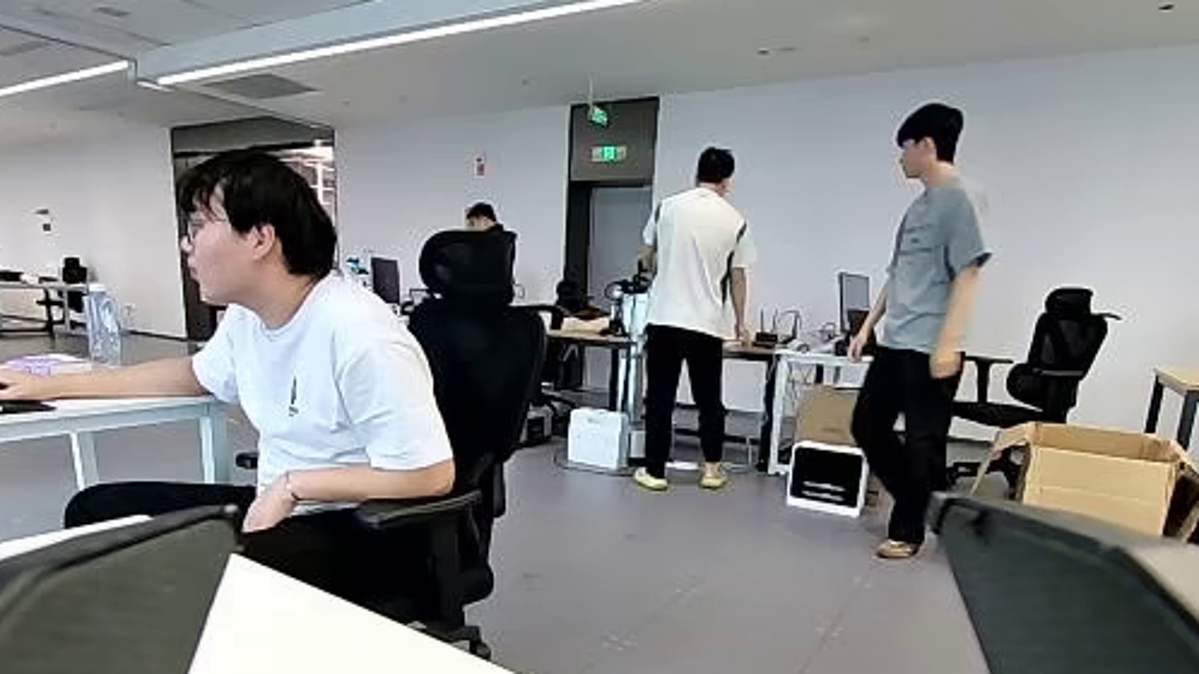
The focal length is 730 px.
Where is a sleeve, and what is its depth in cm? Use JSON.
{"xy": [386, 381], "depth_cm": 110.2}
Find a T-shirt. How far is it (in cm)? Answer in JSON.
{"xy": [333, 386], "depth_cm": 111.7}
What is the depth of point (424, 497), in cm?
117.0
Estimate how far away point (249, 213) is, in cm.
105.5
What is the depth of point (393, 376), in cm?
110.6
